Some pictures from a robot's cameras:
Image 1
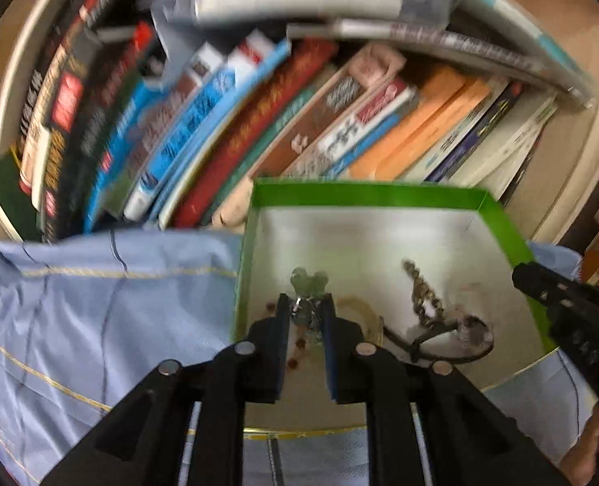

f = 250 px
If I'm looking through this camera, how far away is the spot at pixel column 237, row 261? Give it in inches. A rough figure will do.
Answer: 10
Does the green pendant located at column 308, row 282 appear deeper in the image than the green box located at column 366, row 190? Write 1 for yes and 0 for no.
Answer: 0
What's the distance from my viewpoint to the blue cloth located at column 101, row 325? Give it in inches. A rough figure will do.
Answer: 8
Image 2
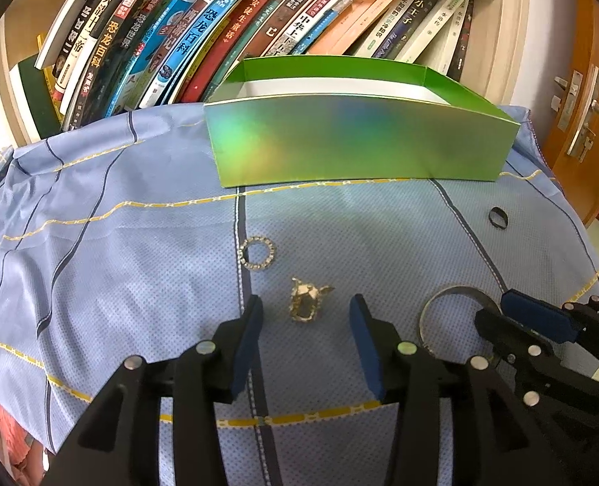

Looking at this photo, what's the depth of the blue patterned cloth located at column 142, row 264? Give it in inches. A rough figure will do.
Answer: 6
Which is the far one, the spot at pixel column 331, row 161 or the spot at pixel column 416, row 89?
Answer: spot at pixel column 416, row 89
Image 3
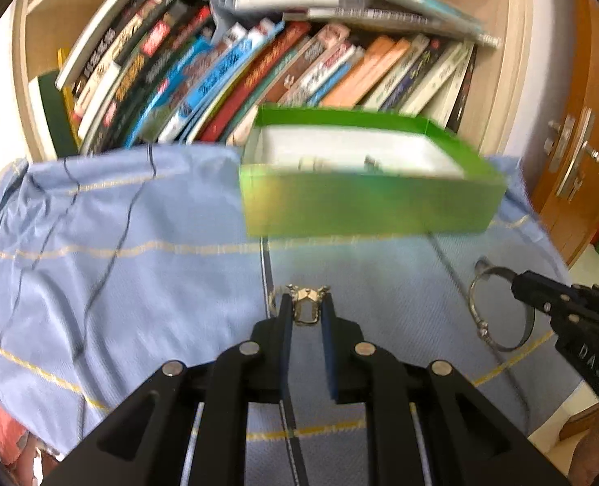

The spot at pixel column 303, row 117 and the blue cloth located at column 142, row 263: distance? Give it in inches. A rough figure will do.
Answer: 11
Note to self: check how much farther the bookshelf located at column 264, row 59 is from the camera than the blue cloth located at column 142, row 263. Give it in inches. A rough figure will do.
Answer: 3
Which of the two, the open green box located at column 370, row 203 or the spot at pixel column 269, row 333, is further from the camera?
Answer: open green box located at column 370, row 203
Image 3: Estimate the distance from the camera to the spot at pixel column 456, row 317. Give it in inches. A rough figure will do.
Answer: 7
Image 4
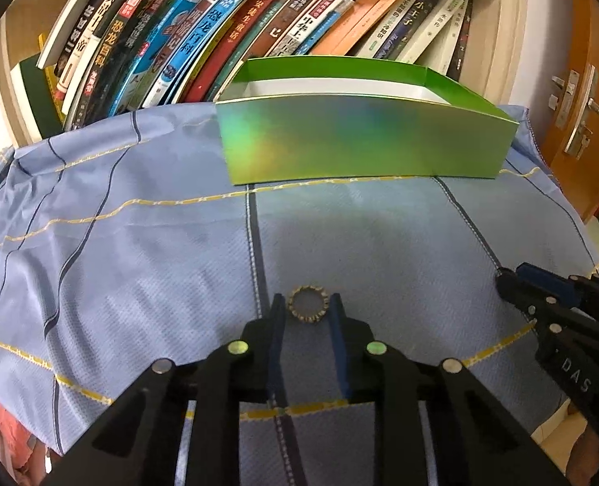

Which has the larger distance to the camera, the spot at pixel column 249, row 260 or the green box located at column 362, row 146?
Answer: green box located at column 362, row 146
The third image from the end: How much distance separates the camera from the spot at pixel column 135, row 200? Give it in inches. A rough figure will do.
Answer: 7
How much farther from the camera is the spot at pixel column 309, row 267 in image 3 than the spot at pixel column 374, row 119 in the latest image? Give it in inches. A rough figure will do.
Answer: 2
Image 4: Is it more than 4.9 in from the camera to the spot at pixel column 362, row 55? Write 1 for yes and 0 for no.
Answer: 1
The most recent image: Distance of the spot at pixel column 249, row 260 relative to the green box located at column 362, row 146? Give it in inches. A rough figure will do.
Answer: 5
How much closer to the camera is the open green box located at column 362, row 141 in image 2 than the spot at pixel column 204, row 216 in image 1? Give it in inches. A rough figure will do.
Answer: 4
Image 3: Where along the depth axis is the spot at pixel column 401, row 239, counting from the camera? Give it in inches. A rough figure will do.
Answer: 9
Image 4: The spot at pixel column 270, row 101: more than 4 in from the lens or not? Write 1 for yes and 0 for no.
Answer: 1
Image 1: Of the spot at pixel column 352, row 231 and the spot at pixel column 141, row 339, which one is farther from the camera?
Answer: spot at pixel column 352, row 231
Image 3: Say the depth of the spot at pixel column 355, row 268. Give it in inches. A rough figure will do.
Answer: 8
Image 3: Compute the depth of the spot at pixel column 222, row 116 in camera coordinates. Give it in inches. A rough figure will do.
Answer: 13
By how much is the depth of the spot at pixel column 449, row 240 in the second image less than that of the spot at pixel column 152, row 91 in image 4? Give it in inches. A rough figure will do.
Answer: 5
